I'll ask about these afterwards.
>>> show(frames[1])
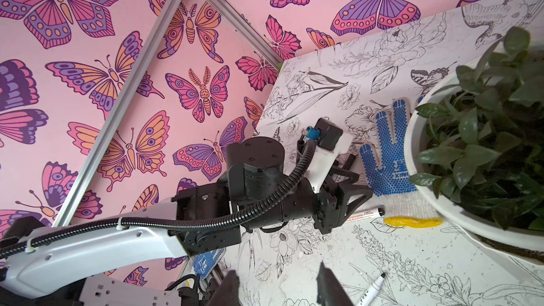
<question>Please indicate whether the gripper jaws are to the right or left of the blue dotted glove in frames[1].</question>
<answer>Left.</answer>
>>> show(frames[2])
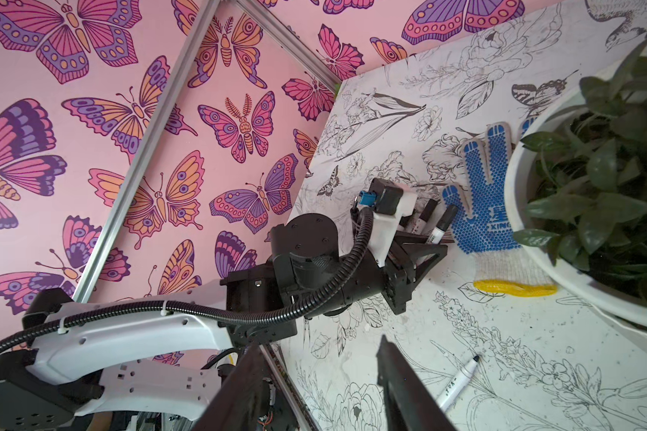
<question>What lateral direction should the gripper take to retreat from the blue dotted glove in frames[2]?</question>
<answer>Left.</answer>
